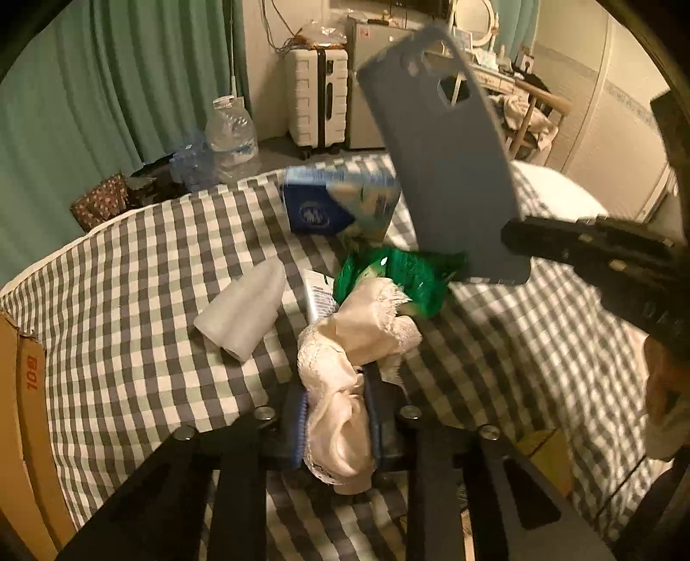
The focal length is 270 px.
Depth comparison between the checked bedspread near (130, 276) and the white labelled packet near (319, 298): which is farther? -> checked bedspread
Does pixel (391, 436) sit beyond the 3 cm mark from the camera? -> yes
Tell me the depth offset from pixel (193, 370) to pixel (465, 294). Measure in centimetres. Leave out the unit. -> 3.0
Guess how far the green foil packet near (401, 276) is from the lens. Measure in centimetres. Leave out the unit. -> 13.2
please estimate depth for the blue tissue box near (337, 207)
Measure in centimetres. Leave out the unit. -> 15.7
Check whether the distance from the camera to pixel (541, 248) is below 4.2 cm. -> no
What is the direct line distance between the green foil packet near (401, 276) and the white labelled packet near (319, 298), in centimetres? Leave out the unit. -> 4.4
